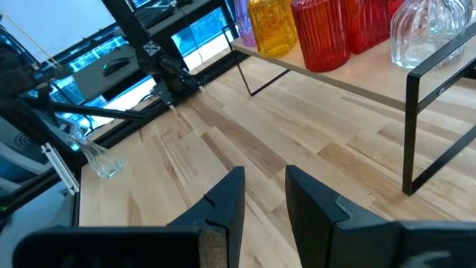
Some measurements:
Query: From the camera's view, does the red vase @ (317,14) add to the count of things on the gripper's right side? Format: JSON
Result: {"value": "yes"}
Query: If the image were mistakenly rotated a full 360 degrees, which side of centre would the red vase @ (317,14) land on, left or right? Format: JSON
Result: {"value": "right"}
